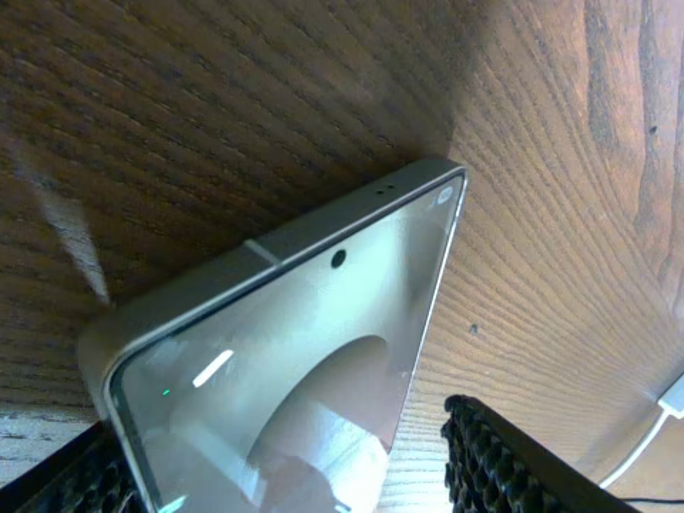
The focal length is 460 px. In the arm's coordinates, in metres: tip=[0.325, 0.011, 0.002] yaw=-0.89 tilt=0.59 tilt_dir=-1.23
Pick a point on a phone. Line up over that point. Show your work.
Phone: at (294, 328)
Going straight down, the gripper lands at: (292, 402)
Gap right in the image ≈ 0.001 m
Gap up in the image ≈ 0.022 m
Image right, in the arm's axes = (cos(yaw), sin(yaw)) = (cos(-0.89), sin(-0.89)) = (0.629, -0.777)
Image up, in the arm's axes = (-sin(yaw), cos(yaw)) = (0.777, 0.629)
Move = gap right × image right + gap up × image up = 0.001 × (0.629, -0.777) + 0.022 × (0.777, 0.629) = (0.018, 0.013) m
Target = tip + move = (0.325, 0.011) + (0.018, 0.013) = (0.343, 0.024) m
Distance to move = √(0.018² + 0.013²) = 0.022 m
Already lined up (within 0.02 m)? 0.022 ≥ 0.02, so no
